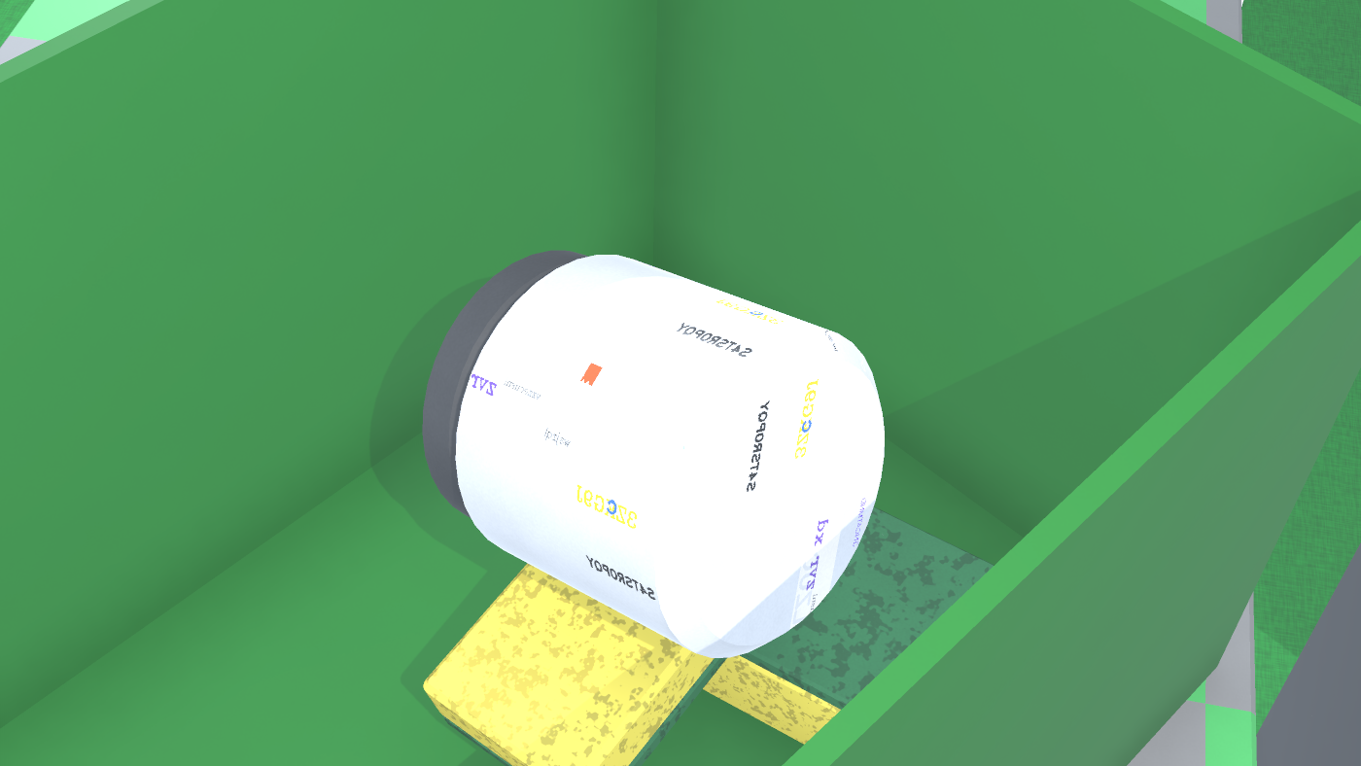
Question: What is the depth value of point (861, 294), in mm? Leave out the unit.
Answer: 587

Question: In this image, which is closer: point (698, 705) or the jar at pixel (657, 444)?
Answer: jar at pixel (657, 444)

Question: Quick sanity check: point (1215, 14) more than 1000 millimeters out from the camera?
Answer: nope

Question: Which one is deeper in the image, point (1291, 523) or point (493, 188)?
Answer: point (1291, 523)

Question: I need the actual distance from the jar at pixel (657, 444) to point (1215, 14), not the on-screen one. Answer in mm. Leave out the unit.
Answer: 488

Question: Does point (1187, 5) lie farther from the camera than point (308, 453)?
Answer: yep

